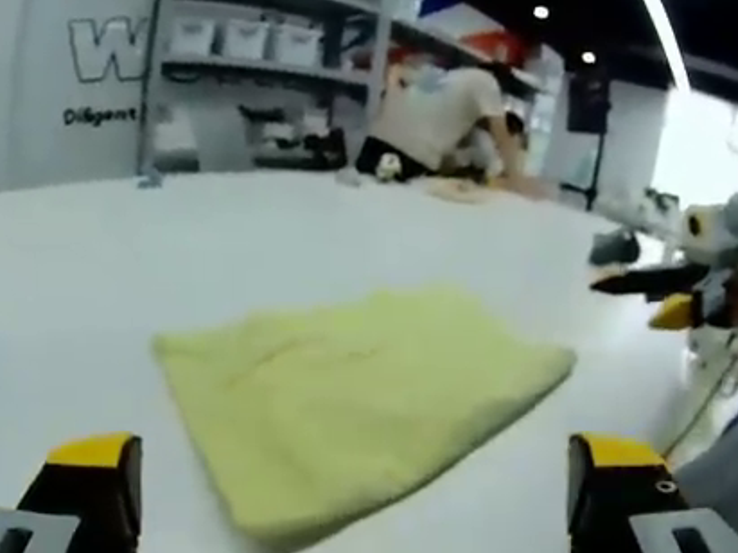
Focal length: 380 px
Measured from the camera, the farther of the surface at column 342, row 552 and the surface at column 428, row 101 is the surface at column 428, row 101.
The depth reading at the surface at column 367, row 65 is 267 centimetres.
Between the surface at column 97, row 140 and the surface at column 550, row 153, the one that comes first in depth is the surface at column 97, row 140.
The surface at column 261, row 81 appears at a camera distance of 257 centimetres.
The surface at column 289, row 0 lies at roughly 214 centimetres from the camera.
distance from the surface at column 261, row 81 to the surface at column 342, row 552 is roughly 302 centimetres
